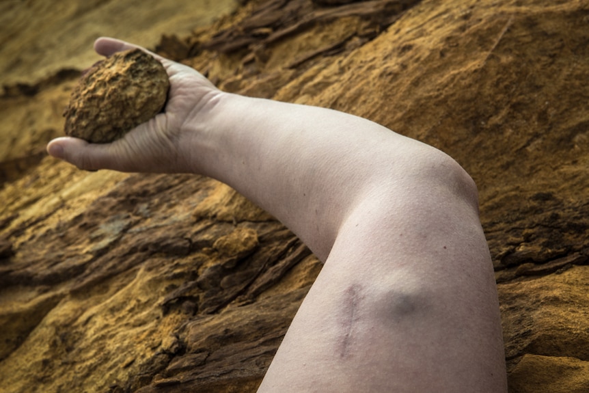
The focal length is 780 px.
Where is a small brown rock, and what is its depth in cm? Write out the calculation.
Position in the image: (117, 97)
Endpoints: (66, 132), (160, 64)
Size in pixels = √((160 − 66)² + (132 − 64)²) = 116 px
Real size ≈ 9.5 cm
Depth = focal length × real size ÷ size in pixels = 780 × 9.5 ÷ 116 = 63.9 cm
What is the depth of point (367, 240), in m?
0.434
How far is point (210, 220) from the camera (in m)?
0.667
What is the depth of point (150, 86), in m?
0.633
